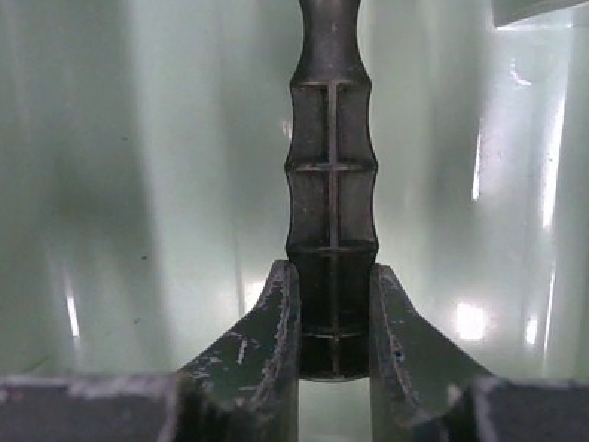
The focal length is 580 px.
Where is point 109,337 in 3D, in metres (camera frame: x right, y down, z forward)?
(-0.069, 0.043, 0.225)

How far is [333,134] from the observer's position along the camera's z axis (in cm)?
13.2

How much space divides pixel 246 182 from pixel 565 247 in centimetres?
10.7

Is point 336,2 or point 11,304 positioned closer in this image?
point 336,2

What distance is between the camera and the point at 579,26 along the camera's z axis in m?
0.16

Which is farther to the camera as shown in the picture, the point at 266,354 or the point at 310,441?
the point at 310,441

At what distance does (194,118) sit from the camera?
0.19m

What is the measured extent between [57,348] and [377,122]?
5.66 inches

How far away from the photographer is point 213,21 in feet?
0.60

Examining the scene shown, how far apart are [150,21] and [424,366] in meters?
0.15

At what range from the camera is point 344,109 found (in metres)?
0.13

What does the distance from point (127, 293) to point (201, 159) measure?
0.06 meters

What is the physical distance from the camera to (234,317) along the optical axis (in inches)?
8.42

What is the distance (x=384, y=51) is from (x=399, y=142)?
0.03 m

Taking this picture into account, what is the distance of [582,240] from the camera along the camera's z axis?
17.6 cm

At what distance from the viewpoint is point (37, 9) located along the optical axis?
19.0cm

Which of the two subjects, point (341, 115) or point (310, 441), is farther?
point (310, 441)

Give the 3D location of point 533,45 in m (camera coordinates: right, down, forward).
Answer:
(0.072, -0.053, 0.168)

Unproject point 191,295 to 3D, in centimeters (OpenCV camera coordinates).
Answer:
(-3.7, 2.7, 21.4)

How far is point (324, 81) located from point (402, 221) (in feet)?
0.25

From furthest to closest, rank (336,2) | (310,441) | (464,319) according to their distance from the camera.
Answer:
(310,441), (464,319), (336,2)

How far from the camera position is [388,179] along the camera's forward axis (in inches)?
7.46

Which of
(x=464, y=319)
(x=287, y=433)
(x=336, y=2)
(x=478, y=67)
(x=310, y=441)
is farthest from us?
(x=310, y=441)
